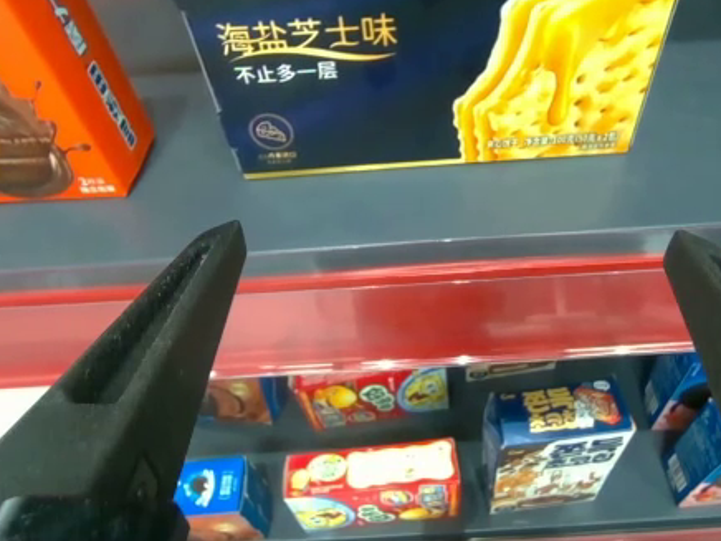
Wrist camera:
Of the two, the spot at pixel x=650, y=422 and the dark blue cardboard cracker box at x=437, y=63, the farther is the spot at pixel x=650, y=422.
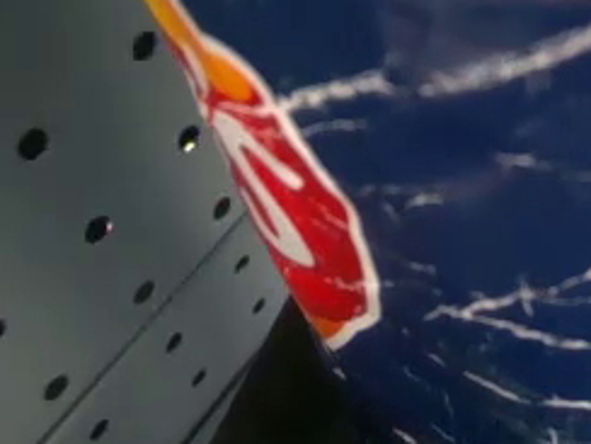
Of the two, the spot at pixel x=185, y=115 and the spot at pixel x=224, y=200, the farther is the spot at pixel x=224, y=200.
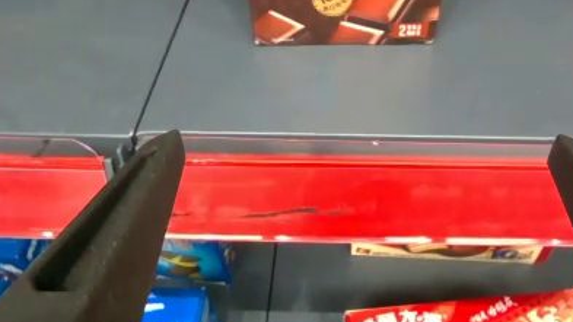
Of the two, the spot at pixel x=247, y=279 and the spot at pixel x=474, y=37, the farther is the spot at pixel x=247, y=279.
